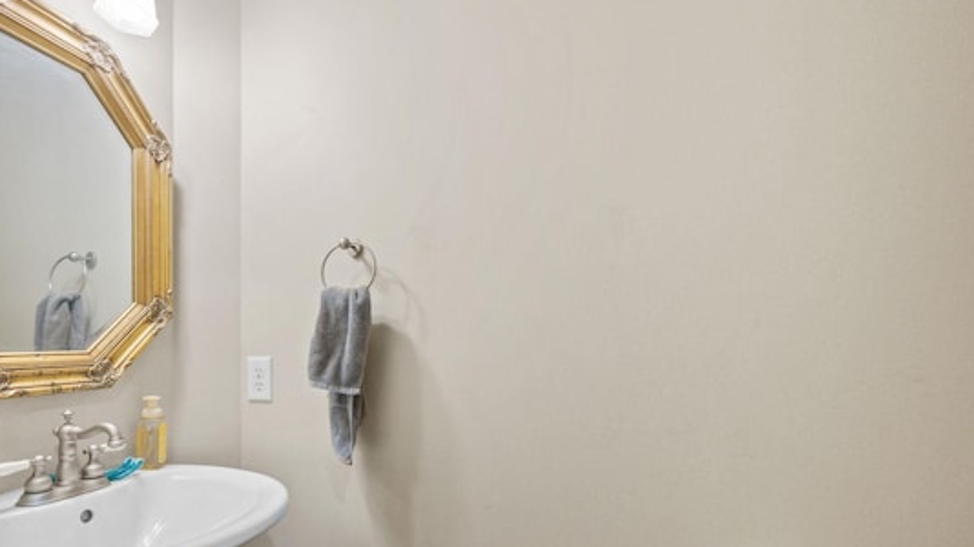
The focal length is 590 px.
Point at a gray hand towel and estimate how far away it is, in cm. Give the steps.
Position in the image: (341, 361)
Edge pixels: (341, 288), (343, 462)
Span in the image = √((343 - 341)² + (462 - 288)²) = 174 px
Physical span ≈ 34.8 cm
Distance = focal length · physical span / span in the image = 590 · 34.8 / 174 = 118.0 cm
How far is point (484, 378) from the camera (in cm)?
118.7
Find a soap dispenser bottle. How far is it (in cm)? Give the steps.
Position in the image: (152, 434)
Edge pixels: (150, 396), (152, 469)
Span in the image = √((152 - 150)² + (469 - 396)²) = 73 px
Physical span ≈ 14.6 cm
Distance = focal length · physical span / span in the image = 590 · 14.6 / 73 = 118.0 cm
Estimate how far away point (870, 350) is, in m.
1.007
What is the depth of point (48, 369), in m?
1.011
